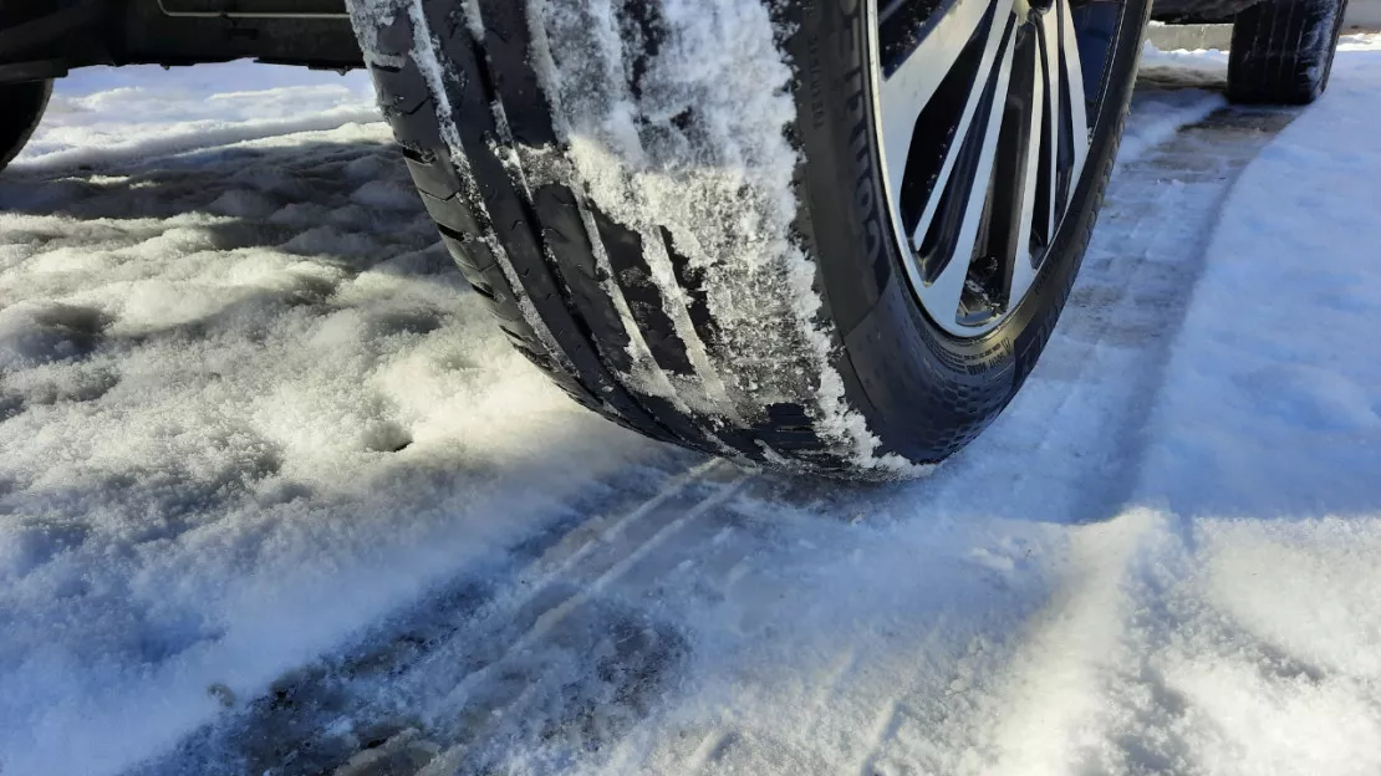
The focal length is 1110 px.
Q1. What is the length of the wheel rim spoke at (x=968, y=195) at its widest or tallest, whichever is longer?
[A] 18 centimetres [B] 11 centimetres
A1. A

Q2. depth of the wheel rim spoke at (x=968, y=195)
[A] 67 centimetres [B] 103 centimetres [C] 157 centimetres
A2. A

